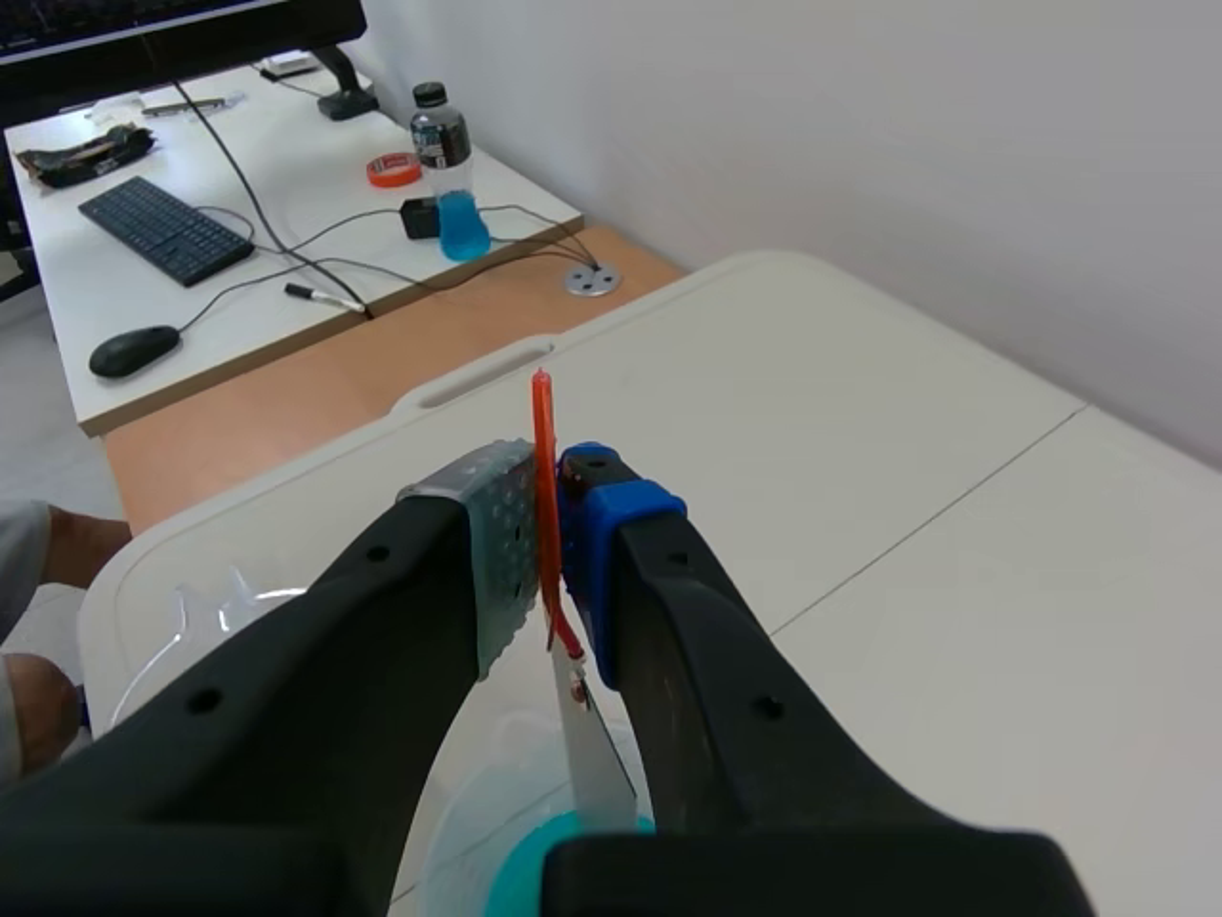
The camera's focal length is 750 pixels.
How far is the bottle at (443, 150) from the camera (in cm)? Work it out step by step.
Real span ≈ 22.1 cm
Edge pixels: (426, 82), (472, 258)
Span in the image = √((472 - 426)² + (258 - 82)²) = 182 px
Distance from the camera = focal length × real span / span in the image = 750 × 22.1 / 182 = 91.1 cm
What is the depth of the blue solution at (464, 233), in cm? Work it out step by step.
Real span ≈ 9.1 cm
Edge pixels: (461, 191), (467, 261)
Span in the image = √((467 - 461)² + (261 - 191)²) = 70 px
Distance from the camera = focal length × real span / span in the image = 750 × 9.1 / 70 = 97.5 cm
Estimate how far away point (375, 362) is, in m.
0.885
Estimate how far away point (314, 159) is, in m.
1.276
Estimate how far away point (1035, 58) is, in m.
0.514
